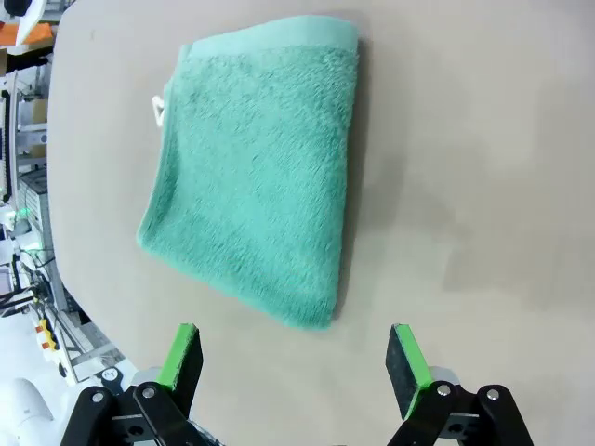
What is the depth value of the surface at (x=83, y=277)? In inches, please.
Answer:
It's 20.6 inches away.
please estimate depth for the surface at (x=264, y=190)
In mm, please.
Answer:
Estimated at 214 millimetres.
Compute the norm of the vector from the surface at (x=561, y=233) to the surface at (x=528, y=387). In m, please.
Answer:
I'd say 0.093 metres.
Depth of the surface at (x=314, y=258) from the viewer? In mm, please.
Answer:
Somewhere near 199 millimetres.
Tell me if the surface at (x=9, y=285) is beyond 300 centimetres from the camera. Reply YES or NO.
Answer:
NO
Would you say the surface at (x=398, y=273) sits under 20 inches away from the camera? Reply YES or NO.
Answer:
YES
